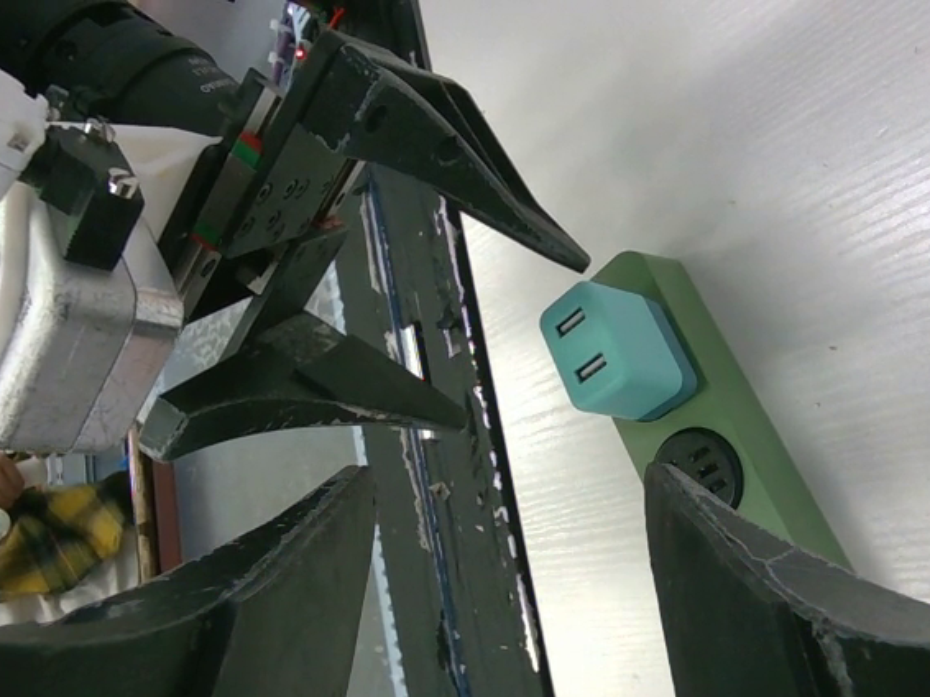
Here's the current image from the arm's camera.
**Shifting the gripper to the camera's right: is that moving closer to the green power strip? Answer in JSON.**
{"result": "yes"}

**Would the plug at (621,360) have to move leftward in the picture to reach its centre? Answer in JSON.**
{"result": "yes"}

